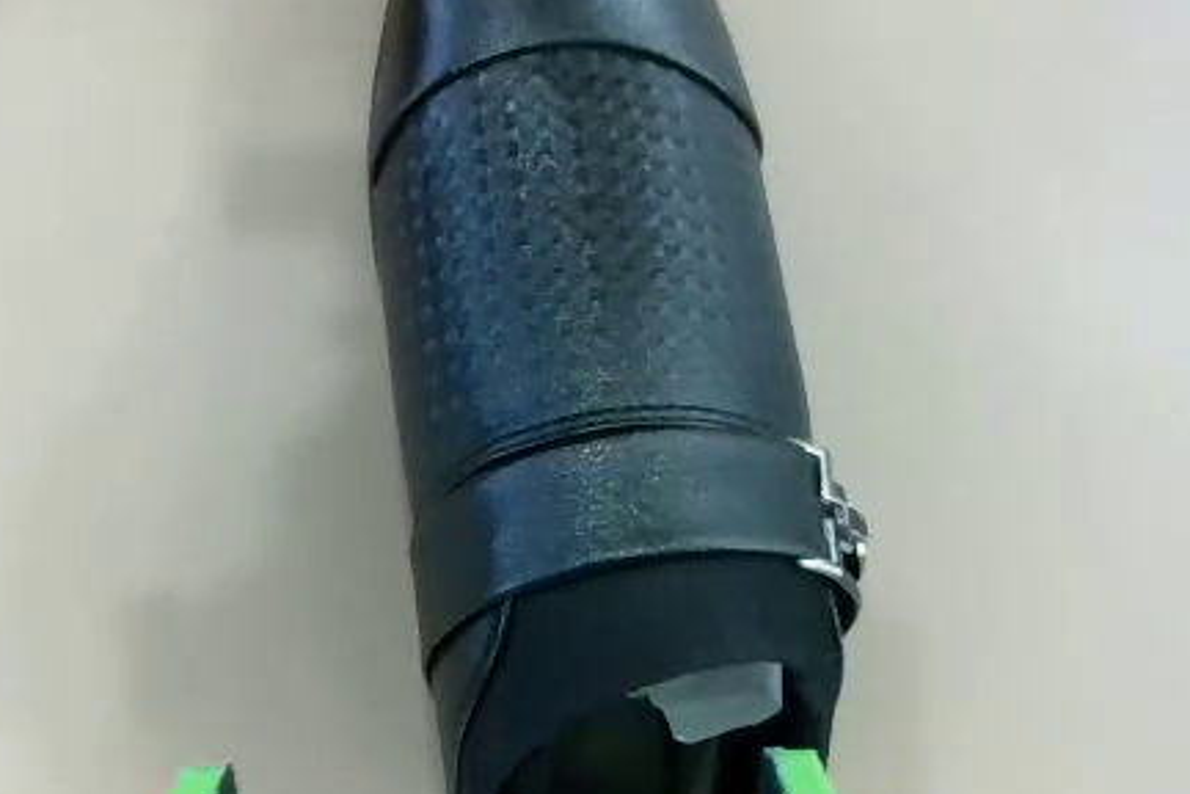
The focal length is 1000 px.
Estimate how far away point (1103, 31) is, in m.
0.232
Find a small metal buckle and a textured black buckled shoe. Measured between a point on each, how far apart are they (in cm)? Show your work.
Small metal buckle: at (847, 527), depth ≈ 16.6 cm
Textured black buckled shoe: at (637, 536), depth ≈ 14.8 cm
Difference across the image ≈ 4.0 cm
Depth difference = 16.6 - 14.8 = 1.8 cm
Total distance = √(difference across the image² + depth difference²) = √(4.0² + 1.8²) = 4.4 cm
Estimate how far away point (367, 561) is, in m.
0.233
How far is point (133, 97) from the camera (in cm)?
20.1
